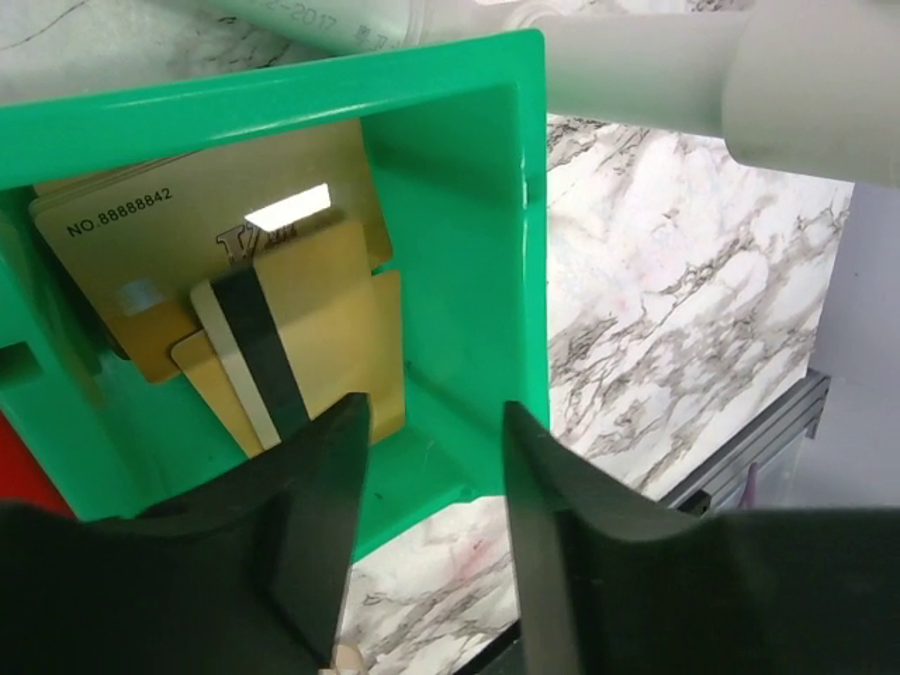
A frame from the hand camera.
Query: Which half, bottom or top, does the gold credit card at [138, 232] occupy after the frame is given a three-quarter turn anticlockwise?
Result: top
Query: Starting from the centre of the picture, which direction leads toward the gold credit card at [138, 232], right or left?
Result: left
